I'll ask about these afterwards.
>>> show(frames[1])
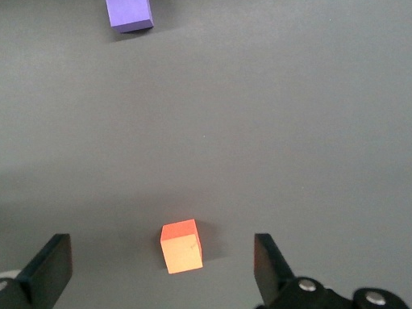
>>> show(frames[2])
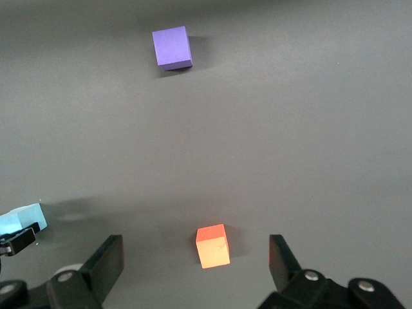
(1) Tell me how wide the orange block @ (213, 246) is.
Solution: Approx. 6.6 cm
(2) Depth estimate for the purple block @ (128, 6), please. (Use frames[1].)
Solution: Approx. 47.6 cm
